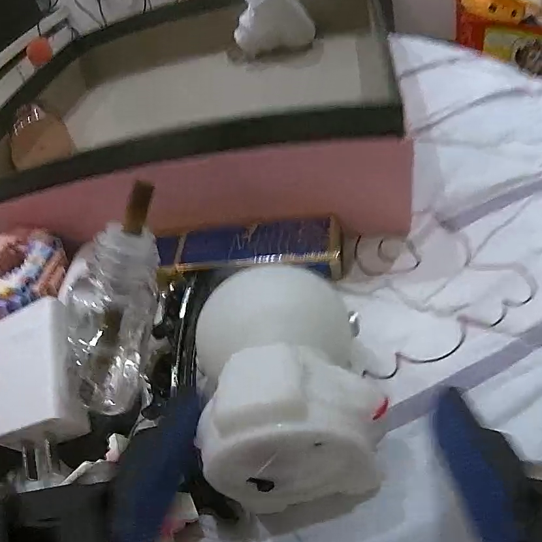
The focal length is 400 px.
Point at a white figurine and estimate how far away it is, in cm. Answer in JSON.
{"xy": [289, 428], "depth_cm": 7.8}
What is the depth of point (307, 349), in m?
0.096
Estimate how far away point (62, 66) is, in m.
0.273
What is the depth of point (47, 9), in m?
0.812
